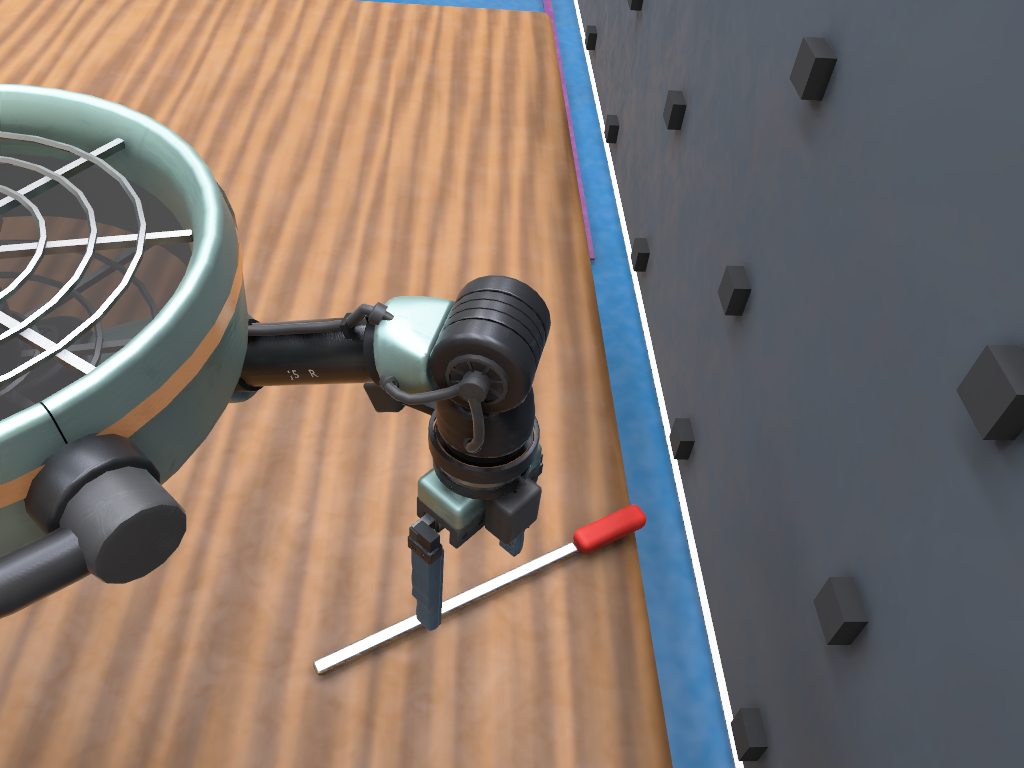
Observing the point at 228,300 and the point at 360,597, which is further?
the point at 360,597

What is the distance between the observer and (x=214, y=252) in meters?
0.332

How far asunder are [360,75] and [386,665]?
121.0 cm

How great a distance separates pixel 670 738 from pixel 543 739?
97.6 centimetres

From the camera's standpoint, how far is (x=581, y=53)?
365.7 cm

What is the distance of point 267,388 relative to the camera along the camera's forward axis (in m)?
1.097

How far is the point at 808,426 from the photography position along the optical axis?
595 mm

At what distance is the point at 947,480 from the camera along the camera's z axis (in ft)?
1.417

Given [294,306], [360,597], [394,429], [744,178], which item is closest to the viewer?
[744,178]

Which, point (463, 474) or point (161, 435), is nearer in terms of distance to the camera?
point (161, 435)

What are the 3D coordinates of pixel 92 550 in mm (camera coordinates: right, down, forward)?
(-130, 52, 266)

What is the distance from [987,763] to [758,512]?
298 mm

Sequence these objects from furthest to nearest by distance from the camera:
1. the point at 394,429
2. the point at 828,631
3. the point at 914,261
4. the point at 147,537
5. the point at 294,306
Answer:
the point at 294,306, the point at 394,429, the point at 828,631, the point at 914,261, the point at 147,537

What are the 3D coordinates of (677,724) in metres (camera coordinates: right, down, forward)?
(0.330, 0.679, 1.705)

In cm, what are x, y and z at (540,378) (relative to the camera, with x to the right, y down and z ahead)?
(3.8, -0.7, 114.8)

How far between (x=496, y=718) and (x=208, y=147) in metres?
1.084

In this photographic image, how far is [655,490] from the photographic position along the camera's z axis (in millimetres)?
2097

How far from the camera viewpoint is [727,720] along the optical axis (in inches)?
67.17

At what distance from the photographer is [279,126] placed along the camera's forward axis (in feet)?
4.985

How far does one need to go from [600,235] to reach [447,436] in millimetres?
2359

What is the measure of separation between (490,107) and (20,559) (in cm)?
148.2

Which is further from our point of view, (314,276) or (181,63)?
(181,63)

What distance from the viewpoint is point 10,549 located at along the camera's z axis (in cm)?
29.2
